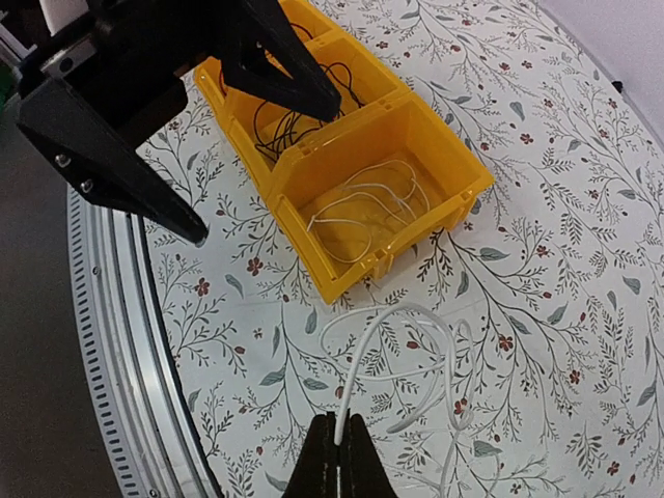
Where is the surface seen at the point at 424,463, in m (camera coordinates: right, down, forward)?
(0.086, 0.203, 0.282)

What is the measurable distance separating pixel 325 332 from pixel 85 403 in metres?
0.313

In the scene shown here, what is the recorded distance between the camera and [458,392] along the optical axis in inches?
11.81

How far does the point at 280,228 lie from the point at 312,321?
4.04 inches

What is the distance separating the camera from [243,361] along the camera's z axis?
1.084ft

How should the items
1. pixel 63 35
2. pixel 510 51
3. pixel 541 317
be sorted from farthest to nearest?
pixel 510 51
pixel 541 317
pixel 63 35

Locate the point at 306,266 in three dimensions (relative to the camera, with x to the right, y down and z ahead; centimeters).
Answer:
(-2.4, 1.8, 31.9)

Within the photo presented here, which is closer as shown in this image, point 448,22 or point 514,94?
point 514,94

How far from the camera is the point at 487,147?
374mm

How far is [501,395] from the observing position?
0.293 meters

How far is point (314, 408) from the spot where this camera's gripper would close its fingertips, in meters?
0.240

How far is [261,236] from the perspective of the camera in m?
0.369

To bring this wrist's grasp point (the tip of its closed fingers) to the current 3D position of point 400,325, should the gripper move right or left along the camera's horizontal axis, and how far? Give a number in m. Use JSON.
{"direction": "right", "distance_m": 0.063}

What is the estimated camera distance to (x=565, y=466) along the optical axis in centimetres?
25.8

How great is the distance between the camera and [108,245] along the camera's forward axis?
389mm

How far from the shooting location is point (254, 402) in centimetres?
31.7

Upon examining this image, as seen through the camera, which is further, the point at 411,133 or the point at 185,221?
the point at 411,133

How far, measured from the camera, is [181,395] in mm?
325

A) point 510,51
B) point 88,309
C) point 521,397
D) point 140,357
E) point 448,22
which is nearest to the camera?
point 521,397

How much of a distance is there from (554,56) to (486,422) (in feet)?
1.679

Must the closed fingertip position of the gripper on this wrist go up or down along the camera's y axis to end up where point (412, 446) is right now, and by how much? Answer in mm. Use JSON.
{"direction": "down", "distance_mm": 134}

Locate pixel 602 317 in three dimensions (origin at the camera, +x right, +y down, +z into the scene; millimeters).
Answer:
(289, 77, 300)

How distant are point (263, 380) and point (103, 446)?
0.753ft

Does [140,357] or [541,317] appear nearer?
[541,317]

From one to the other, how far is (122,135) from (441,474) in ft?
1.181

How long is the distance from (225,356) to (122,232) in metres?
0.210

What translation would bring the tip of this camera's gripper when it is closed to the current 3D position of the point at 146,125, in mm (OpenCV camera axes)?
(-90, -110, 52)
